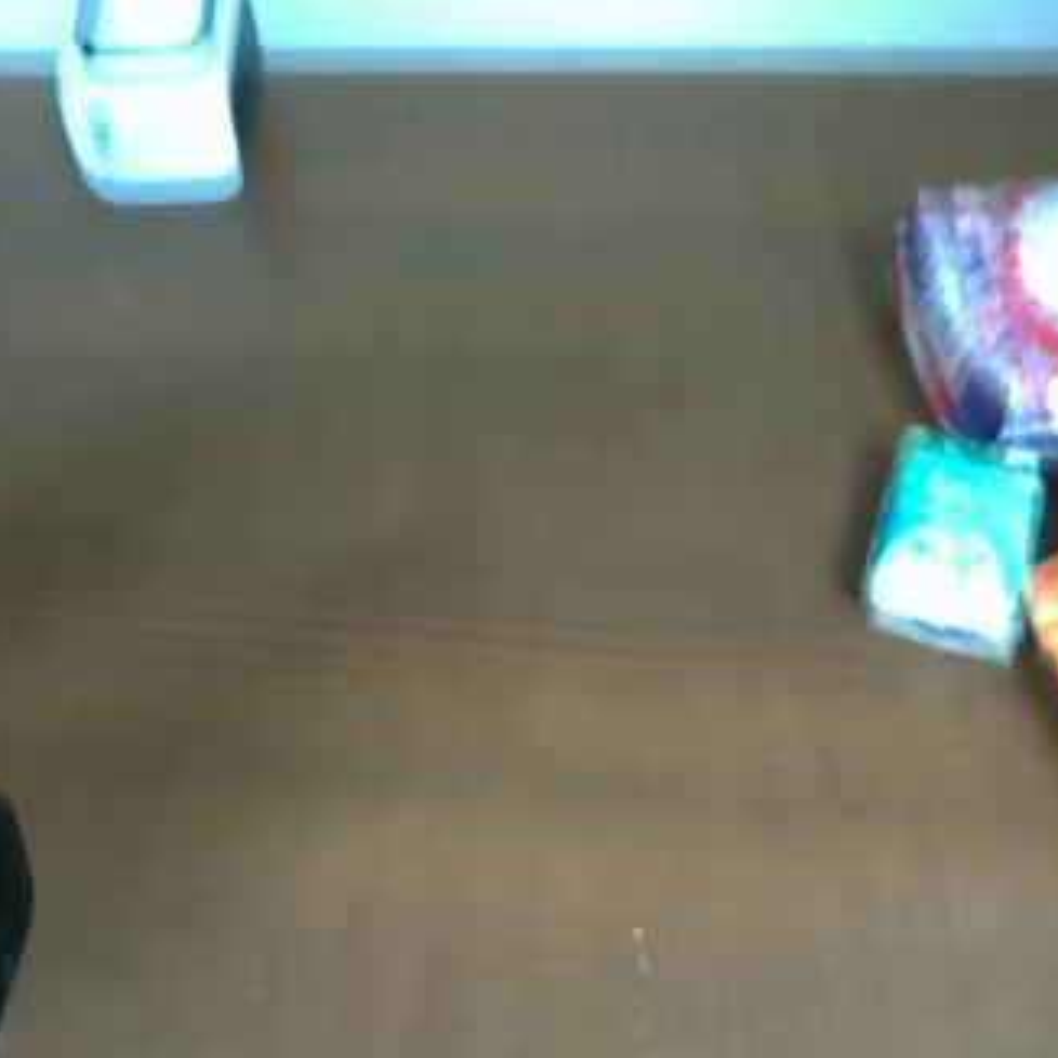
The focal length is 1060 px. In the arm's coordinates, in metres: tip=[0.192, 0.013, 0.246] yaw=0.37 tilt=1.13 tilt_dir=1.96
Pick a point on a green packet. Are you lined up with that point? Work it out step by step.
Green packet: pixel (962, 511)
Where the gripper would land if it went straight down: below the image
Error right in the image: about 0.147 m
Error up in the image: about 0.210 m
Image right, in the arm's axes = (cos(yaw), sin(yaw)) = (cos(0.37), sin(0.37)) = (0.932, 0.362)
Image up, in the arm's axes = (-sin(yaw), cos(yaw)) = (-0.362, 0.932)
Move = error right * image right + error up * image up = 0.147 * (0.932, 0.362) + 0.210 * (-0.362, 0.932) = (0.061, 0.249) m
Goal = tip + move = (0.192, 0.013) + (0.061, 0.249) = (0.253, 0.262) m
Length of the move = sqrt(0.061^2 + 0.249^2) = 0.256 m
Lined up (within 0.02 m)? 0.256 >= 0.02, so no
